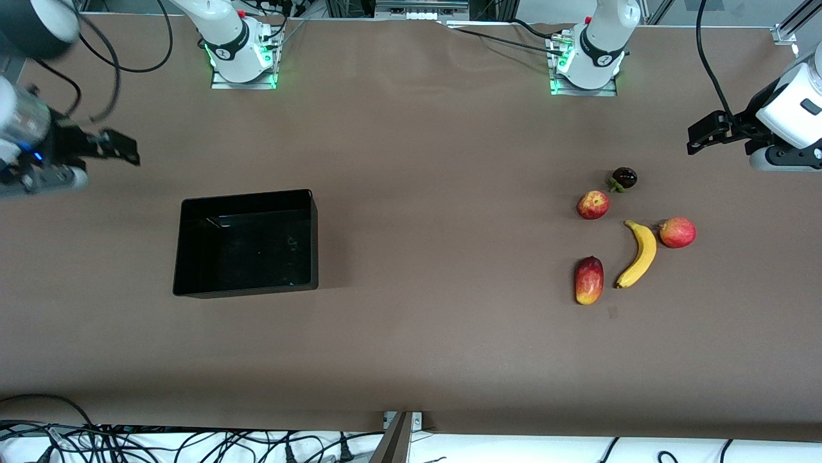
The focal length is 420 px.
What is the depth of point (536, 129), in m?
1.212
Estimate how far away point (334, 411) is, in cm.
97.0
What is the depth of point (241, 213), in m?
1.122
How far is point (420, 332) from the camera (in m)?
1.029
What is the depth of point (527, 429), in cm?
95.9
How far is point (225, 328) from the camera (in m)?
1.030
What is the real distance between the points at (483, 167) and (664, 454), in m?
0.812
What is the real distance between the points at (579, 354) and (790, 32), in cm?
125.7
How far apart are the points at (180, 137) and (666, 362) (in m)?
1.418
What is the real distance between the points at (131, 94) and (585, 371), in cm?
148.0
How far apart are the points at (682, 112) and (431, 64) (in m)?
0.753
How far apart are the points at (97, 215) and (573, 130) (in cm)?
133.8
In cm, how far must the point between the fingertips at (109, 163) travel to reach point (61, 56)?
28.1
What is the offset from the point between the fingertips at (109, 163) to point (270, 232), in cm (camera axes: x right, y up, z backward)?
15.7, -12.3, -37.1
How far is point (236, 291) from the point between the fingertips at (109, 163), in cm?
43.0
